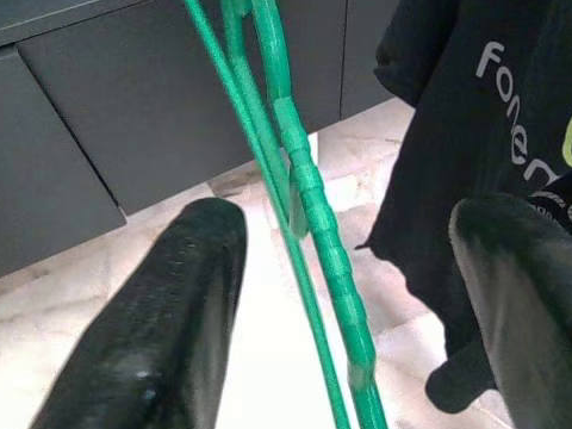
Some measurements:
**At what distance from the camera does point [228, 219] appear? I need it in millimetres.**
About 86 mm.

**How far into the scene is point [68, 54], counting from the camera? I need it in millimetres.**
About 485 mm.

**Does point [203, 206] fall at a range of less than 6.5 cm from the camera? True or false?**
False.

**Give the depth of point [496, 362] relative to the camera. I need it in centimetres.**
About 8.2 cm.

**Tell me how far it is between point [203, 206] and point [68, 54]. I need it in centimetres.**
About 46.8 cm.

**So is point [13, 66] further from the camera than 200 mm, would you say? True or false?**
True.

